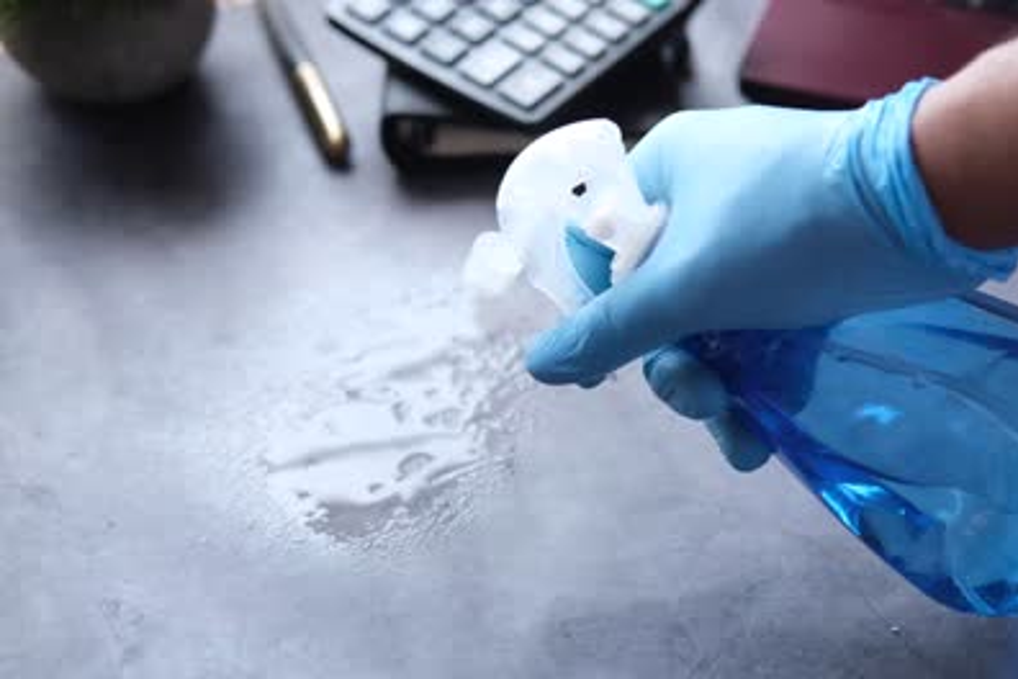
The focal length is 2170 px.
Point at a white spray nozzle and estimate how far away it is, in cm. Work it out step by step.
Position in the image: (561, 204)
Opposite edges: (482, 291), (625, 155)
Span in the image = sqrt((625 - 482)**2 + (291 - 155)**2) = 197 px
Physical span ~ 6.6 cm
Depth = focal length * physical span / span in the image = 2170 * 6.6 / 197 = 72.7 cm
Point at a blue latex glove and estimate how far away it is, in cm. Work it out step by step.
Position in the image: (764, 245)
Opposite edges: (533, 374), (913, 168)
Span in the image = sqrt((913 - 533)**2 + (374 - 168)**2) = 432 px
Physical span ~ 13.9 cm
Depth = focal length * physical span / span in the image = 2170 * 13.9 / 432 = 69.8 cm
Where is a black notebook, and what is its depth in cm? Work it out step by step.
Position in the image: (489, 140)
Opposite edges: (381, 137), (687, 78)
Span in the image = sqrt((687 - 381)**2 + (137 - 78)**2) = 312 px
Physical span ~ 13.0 cm
Depth = focal length * physical span / span in the image = 2170 * 13.0 / 312 = 90.4 cm
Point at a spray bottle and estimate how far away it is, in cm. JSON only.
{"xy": [883, 399], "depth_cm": 72.8}
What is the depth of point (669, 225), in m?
0.72
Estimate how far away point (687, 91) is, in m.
0.94
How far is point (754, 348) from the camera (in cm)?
73.3
